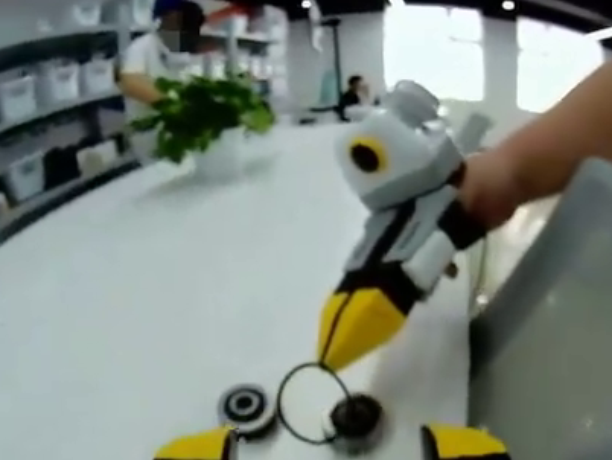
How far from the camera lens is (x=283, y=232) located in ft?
1.569

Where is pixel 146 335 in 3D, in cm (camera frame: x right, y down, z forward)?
(-16.6, 10.3, 29.3)

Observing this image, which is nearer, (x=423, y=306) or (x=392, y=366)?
(x=392, y=366)

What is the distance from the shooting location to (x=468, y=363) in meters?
0.223

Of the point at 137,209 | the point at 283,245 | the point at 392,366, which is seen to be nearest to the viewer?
the point at 392,366

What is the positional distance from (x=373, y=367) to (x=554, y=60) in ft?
18.720

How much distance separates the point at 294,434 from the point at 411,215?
17.1cm

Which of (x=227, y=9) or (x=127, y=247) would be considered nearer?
(x=127, y=247)

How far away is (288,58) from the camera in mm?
4640

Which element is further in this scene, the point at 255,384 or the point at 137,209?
the point at 137,209

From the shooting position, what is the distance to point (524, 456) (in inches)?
5.62

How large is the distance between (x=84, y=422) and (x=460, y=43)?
215.92 inches

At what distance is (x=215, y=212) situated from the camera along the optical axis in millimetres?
595

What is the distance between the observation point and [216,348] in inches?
10.64

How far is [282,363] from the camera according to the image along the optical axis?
9.77 inches

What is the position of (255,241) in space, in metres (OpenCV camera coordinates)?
(-0.073, 0.016, 0.462)

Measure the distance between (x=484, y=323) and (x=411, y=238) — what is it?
165 millimetres

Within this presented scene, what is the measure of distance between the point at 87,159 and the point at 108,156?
220mm

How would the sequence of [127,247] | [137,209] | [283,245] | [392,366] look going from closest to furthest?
[392,366]
[283,245]
[127,247]
[137,209]

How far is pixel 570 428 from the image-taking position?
0.408 feet

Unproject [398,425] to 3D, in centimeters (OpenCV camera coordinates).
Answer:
(6.2, 13.1, 18.3)

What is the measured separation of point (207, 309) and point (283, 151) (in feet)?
2.707

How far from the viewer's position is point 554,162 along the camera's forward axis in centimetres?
20.6
